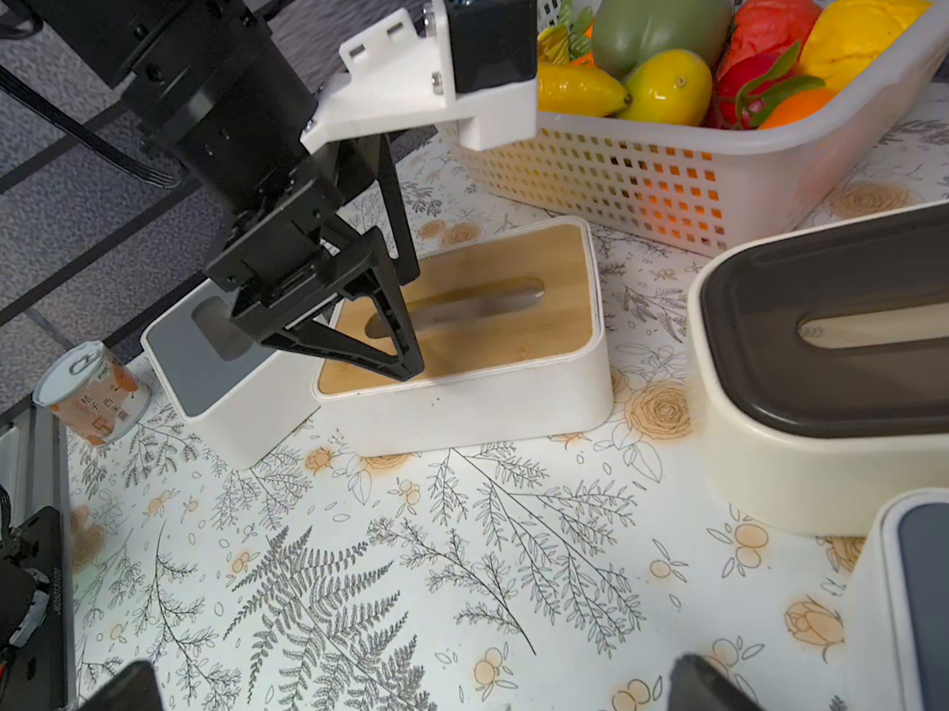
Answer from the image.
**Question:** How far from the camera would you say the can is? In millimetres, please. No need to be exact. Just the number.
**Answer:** 472

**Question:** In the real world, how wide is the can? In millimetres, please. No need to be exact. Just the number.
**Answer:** 96

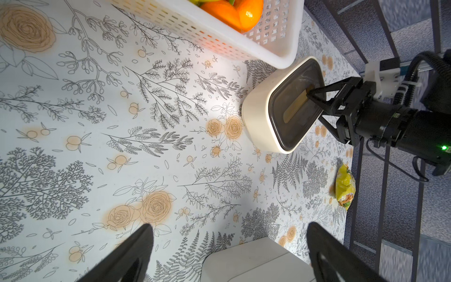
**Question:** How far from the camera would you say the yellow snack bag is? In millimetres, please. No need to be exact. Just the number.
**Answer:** 537

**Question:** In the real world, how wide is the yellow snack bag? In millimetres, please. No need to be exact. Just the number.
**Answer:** 69

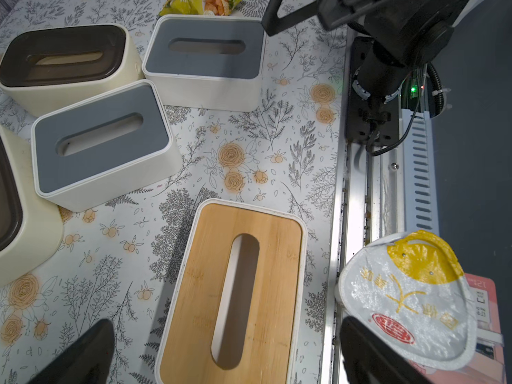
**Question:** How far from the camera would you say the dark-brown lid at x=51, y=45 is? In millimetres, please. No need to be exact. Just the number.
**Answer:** 357

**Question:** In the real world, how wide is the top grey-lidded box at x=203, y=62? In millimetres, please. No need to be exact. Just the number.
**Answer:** 178

